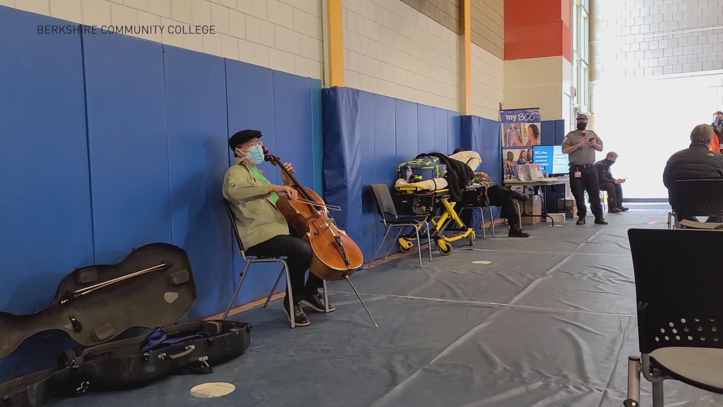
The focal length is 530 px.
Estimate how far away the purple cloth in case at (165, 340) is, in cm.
266.0
